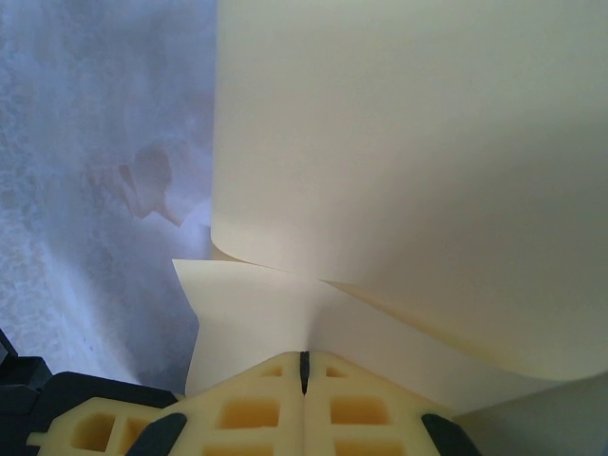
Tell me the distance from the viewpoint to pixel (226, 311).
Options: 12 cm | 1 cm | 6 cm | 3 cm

12 cm

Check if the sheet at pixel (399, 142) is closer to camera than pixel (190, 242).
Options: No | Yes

Yes

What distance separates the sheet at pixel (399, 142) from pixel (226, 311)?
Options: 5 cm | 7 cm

7 cm

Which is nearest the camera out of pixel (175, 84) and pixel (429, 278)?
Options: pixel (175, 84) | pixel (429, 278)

pixel (429, 278)

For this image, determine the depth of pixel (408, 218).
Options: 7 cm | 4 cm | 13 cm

7 cm

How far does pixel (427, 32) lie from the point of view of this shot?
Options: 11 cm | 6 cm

6 cm

